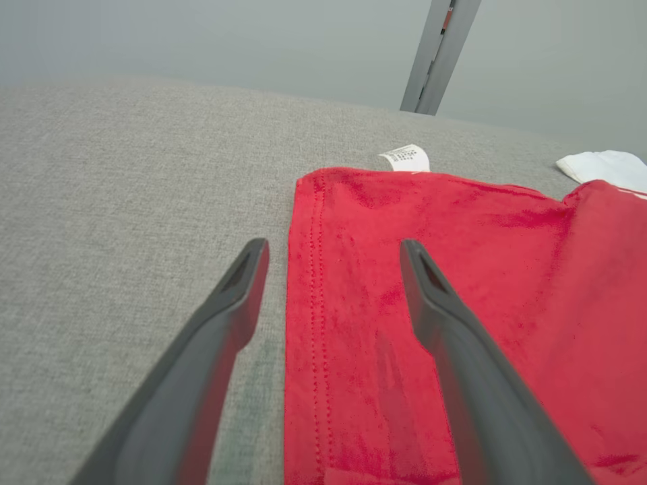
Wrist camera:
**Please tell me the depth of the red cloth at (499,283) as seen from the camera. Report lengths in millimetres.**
Somewhere near 178 millimetres.

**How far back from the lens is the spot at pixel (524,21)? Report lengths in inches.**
About 20.3 inches.

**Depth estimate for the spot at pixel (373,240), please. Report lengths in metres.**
It's roughly 0.185 metres from the lens.

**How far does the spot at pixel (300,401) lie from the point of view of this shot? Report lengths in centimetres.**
About 12.6 centimetres from the camera.

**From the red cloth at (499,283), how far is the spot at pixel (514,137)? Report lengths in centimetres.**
They're about 21.5 centimetres apart.

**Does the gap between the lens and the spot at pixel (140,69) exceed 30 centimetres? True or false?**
True.

